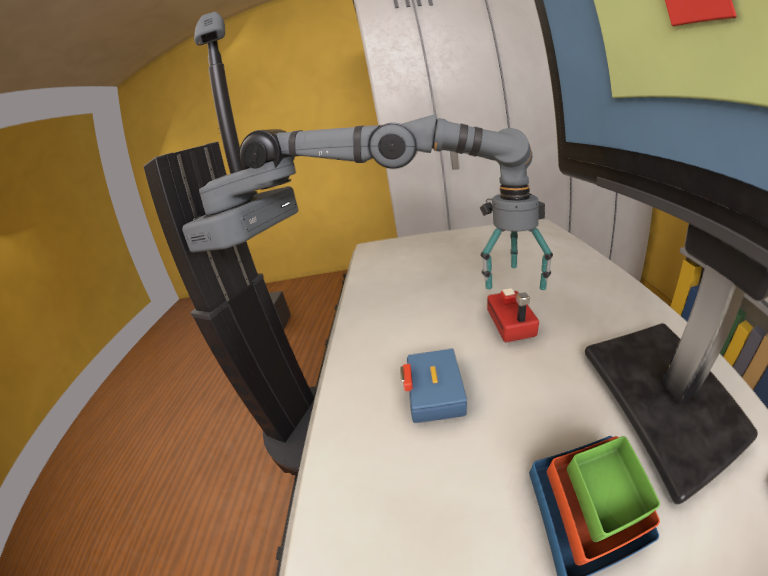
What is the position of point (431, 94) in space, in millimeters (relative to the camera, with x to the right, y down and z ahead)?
(241, -983, 1272)

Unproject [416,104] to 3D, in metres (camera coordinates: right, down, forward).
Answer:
(0.166, -0.937, 1.308)

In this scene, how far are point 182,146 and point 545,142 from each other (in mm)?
3290

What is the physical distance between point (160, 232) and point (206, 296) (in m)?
3.128

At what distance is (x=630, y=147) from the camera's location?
0.328m

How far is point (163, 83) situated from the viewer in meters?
2.014

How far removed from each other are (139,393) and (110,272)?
7.125 ft

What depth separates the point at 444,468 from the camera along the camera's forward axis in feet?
1.333

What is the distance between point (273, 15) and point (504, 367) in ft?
10.712

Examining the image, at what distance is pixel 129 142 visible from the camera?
7.478 ft

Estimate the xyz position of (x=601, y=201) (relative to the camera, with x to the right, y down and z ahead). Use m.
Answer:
(1.405, -0.559, 1.500)

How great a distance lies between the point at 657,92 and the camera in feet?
0.717

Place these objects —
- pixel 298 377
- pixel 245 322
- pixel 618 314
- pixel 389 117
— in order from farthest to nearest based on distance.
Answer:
pixel 389 117 → pixel 298 377 → pixel 245 322 → pixel 618 314

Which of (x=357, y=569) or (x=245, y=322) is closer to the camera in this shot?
(x=357, y=569)

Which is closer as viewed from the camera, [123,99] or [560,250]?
[560,250]

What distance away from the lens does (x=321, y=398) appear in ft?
1.935

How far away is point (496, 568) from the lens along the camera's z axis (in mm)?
242

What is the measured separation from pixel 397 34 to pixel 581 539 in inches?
72.92

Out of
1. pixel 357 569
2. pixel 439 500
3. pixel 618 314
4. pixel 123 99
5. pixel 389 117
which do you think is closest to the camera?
pixel 357 569

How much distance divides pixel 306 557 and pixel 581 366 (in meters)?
0.618

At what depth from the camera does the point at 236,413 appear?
149.8 cm

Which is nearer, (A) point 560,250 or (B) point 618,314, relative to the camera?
(B) point 618,314

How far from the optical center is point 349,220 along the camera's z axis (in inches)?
111.19
